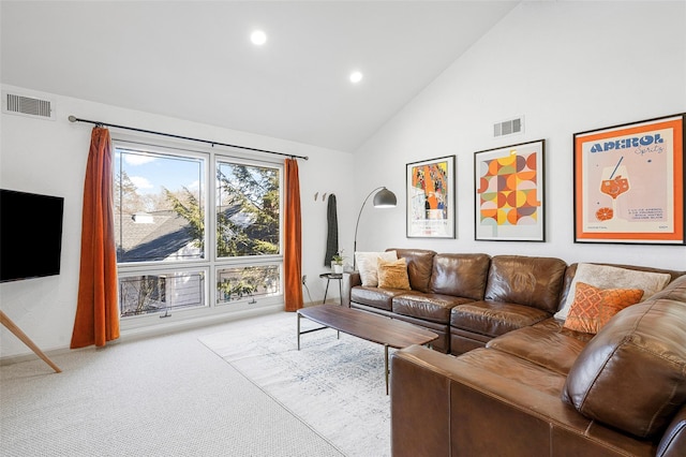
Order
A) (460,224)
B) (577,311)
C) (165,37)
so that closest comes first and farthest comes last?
1. (577,311)
2. (165,37)
3. (460,224)

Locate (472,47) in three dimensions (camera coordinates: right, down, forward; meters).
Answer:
(1.57, -2.19, 3.93)

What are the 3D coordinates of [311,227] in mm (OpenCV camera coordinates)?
(-498, -8, 5109)

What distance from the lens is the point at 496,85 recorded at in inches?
147

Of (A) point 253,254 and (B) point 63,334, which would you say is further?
(A) point 253,254

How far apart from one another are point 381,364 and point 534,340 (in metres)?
1.29

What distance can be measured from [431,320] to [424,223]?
1.59 m

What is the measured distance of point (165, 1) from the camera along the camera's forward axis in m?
2.72

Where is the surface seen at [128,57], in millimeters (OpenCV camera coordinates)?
(-2025, -1611, 3055)

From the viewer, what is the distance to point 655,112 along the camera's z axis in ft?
8.86

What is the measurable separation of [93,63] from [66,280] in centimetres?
209

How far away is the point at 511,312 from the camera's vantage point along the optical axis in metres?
2.76

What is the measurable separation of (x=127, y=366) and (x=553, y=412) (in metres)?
3.26

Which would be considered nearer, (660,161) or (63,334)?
(660,161)

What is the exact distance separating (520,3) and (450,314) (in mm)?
3393

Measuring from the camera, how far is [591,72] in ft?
9.94

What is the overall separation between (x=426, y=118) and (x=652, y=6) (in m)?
2.30

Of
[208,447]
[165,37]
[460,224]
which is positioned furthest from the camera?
[460,224]

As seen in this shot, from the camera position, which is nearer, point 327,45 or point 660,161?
point 660,161

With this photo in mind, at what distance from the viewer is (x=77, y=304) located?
3.22 meters

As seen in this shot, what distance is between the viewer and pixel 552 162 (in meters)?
3.30

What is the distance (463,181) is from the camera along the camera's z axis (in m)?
4.05

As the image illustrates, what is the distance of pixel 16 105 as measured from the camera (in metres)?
2.98
